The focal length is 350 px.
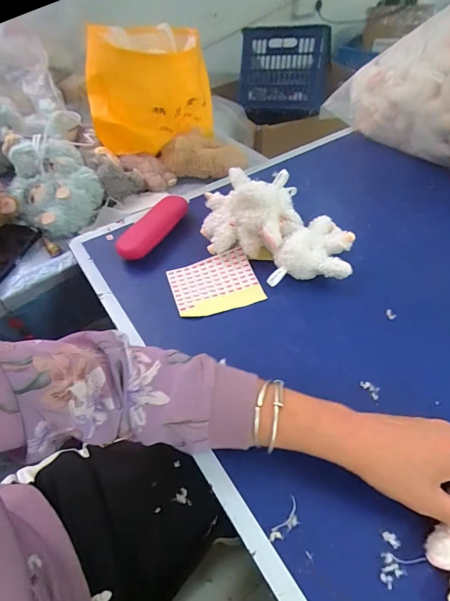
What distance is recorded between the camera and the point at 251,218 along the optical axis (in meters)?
0.494

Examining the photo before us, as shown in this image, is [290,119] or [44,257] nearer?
[44,257]

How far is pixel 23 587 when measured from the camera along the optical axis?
0.778 feet

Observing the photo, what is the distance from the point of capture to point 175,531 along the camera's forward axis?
0.393 meters

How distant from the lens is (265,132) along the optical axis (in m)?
1.366

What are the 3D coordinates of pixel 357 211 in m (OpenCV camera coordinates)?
(0.228, -0.152, 0.597)

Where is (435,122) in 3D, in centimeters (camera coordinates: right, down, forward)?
(37.0, -31.3, 61.2)

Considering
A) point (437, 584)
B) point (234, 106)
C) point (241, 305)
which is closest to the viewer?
point (437, 584)

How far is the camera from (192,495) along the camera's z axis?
388 millimetres

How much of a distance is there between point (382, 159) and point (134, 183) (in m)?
0.500

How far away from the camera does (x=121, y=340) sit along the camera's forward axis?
0.344 metres

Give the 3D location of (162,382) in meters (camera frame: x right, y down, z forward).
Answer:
(-0.058, 0.075, 0.321)

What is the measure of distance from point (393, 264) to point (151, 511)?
46.7 centimetres

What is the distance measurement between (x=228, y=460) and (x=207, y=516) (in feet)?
0.349

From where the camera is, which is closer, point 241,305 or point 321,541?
point 321,541

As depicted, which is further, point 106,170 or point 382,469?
point 106,170

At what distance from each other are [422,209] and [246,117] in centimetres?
90.6

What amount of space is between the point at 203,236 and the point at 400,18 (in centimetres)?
197.4

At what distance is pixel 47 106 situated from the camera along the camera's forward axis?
0.641 metres

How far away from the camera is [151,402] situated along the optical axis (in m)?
0.317

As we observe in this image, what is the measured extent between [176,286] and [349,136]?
546mm

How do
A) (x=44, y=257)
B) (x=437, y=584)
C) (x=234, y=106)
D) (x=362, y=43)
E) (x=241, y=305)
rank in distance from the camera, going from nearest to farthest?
(x=437, y=584)
(x=241, y=305)
(x=44, y=257)
(x=234, y=106)
(x=362, y=43)

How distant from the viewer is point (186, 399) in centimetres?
31.8
